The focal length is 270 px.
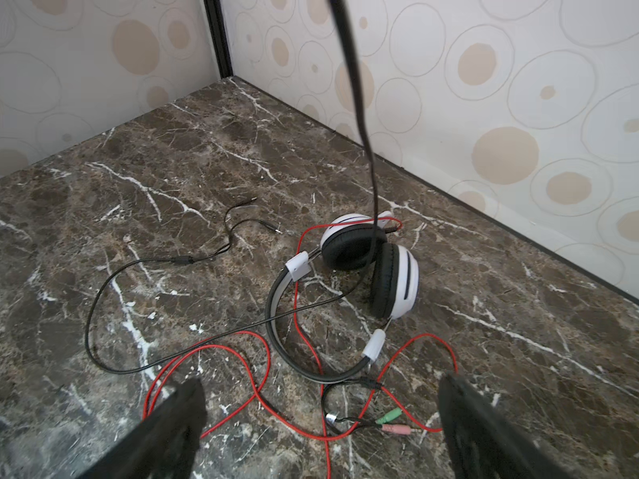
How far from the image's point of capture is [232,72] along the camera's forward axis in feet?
2.689

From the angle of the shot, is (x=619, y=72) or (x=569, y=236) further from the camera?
(x=569, y=236)

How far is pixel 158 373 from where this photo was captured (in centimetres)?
35.0

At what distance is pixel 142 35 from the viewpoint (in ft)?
2.060

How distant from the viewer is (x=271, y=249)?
0.461 meters

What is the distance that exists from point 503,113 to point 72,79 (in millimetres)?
853

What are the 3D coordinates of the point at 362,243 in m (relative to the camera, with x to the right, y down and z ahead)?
(0.061, 0.005, 0.380)

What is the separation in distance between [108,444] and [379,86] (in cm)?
68.1

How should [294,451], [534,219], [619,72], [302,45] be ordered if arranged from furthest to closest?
[302,45] → [534,219] → [619,72] → [294,451]

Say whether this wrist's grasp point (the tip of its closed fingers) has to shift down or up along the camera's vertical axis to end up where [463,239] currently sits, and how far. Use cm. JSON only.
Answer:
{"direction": "up", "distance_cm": 4.9}

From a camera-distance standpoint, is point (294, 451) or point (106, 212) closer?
point (294, 451)

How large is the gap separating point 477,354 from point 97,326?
0.534 m

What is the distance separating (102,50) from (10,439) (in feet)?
2.196

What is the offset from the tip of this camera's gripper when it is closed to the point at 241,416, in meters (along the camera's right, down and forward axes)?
(-0.095, 0.151, 0.233)

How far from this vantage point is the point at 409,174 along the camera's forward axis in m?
0.602

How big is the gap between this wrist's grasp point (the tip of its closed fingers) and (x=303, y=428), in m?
0.282

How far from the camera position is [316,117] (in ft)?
2.334

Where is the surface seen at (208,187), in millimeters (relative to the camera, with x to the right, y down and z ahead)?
(-218, -96, 532)

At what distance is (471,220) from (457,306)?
7.28 inches

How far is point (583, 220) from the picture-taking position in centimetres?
45.7

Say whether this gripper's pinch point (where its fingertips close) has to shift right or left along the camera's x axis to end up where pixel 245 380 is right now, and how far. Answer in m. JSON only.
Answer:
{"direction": "left", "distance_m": 0.096}

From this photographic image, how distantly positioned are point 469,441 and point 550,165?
53.3 centimetres

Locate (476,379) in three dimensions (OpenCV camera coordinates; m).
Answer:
(0.213, 0.178, 0.364)

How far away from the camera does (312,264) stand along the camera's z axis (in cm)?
45.0

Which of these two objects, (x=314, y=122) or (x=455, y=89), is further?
(x=314, y=122)

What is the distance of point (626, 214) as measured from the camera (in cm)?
41.6

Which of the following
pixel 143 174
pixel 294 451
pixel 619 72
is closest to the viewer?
pixel 294 451
